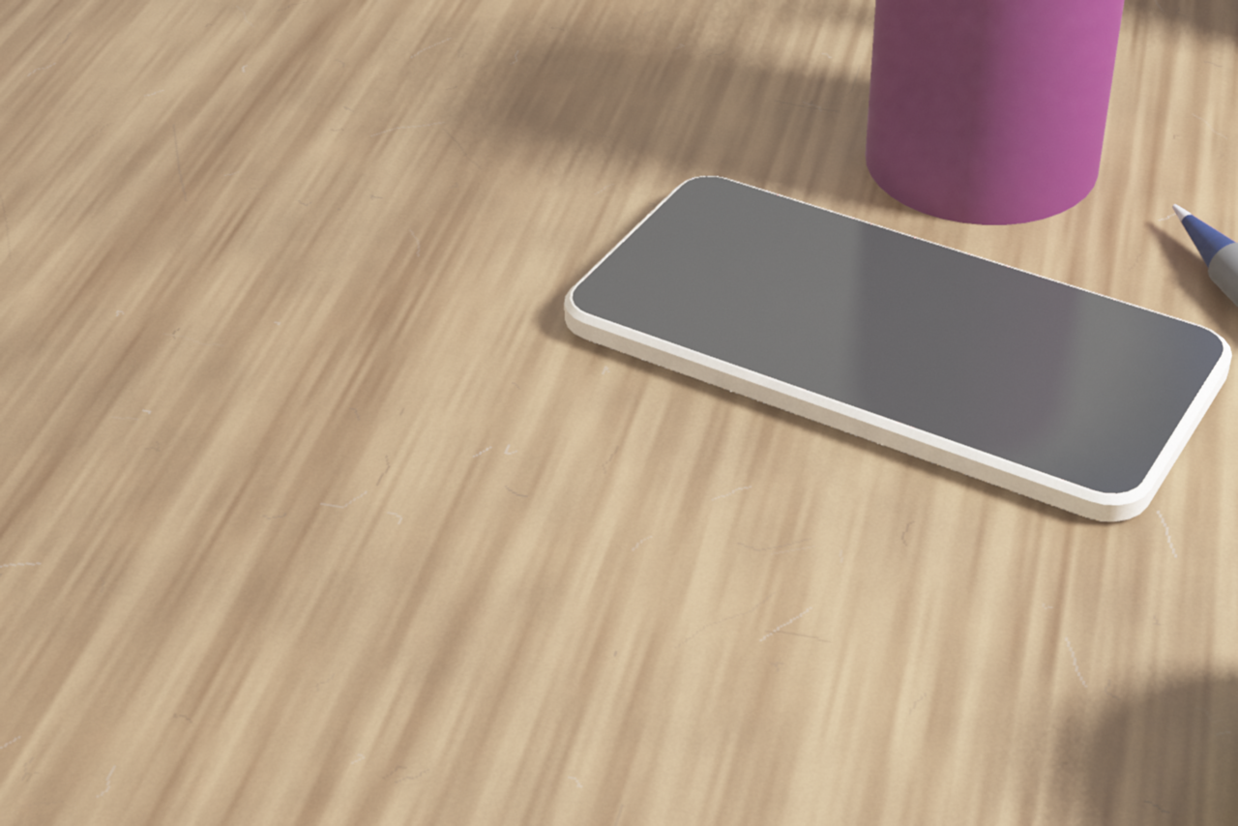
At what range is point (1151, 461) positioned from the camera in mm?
500

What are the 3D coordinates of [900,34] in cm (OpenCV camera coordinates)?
(7.4, -9.9, 57.0)

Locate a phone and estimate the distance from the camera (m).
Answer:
(907,344), 0.535 m

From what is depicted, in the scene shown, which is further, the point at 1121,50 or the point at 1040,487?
the point at 1121,50

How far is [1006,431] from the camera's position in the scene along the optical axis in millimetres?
509

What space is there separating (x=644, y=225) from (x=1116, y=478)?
0.149 metres

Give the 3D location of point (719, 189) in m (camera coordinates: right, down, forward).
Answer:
(0.027, -0.061, 0.590)

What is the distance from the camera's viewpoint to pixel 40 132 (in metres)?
0.633

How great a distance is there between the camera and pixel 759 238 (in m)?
0.572

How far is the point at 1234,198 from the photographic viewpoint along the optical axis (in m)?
0.598

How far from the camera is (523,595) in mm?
480

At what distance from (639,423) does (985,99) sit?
129 millimetres

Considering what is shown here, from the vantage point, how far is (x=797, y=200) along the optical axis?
0.585m

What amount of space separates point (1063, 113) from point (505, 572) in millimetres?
201

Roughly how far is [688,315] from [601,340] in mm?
23

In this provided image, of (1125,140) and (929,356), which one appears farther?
(1125,140)

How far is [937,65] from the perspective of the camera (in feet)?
1.853
